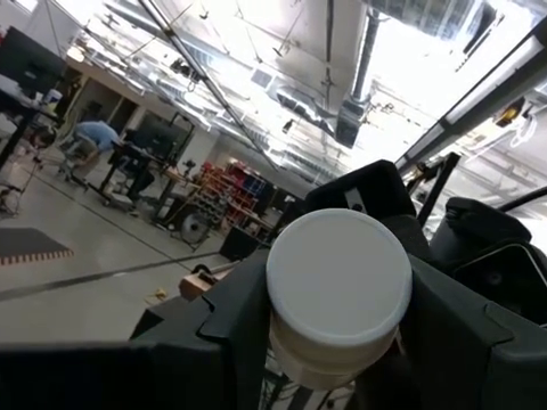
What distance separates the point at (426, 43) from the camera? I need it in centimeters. 292.2 cm
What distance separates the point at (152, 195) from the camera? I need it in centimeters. 629.8 cm
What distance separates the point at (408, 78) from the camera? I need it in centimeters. 352.0 cm
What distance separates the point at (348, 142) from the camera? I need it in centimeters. 559.3 cm
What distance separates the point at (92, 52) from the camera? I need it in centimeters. 575.0 cm
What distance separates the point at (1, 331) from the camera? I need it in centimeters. 217.9 cm
